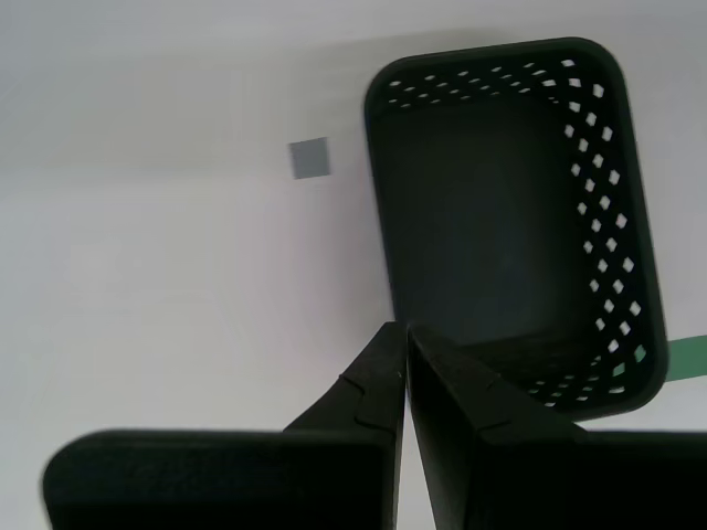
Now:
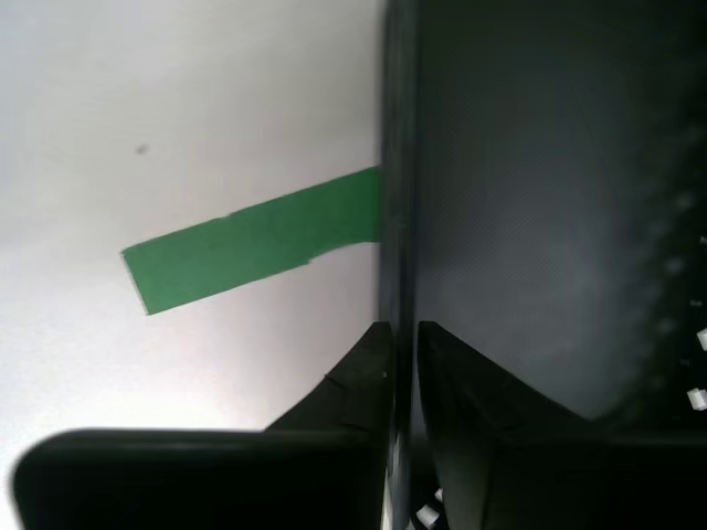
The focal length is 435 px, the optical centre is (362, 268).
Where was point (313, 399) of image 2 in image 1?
on the gripper
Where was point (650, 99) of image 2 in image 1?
out of view
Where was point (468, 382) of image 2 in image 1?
on the gripper
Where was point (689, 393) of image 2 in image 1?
out of view
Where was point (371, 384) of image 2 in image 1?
on the gripper
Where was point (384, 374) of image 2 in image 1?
on the gripper
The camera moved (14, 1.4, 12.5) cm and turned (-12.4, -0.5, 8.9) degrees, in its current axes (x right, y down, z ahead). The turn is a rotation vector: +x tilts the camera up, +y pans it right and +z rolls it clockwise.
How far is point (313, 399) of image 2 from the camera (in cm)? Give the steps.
Same point in image 1: it moves with the camera, so can't triangulate
Depth: about 6.5 cm
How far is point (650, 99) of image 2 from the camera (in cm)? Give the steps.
Same point in image 1: out of view, so can't triangulate
Depth: about 14.7 cm
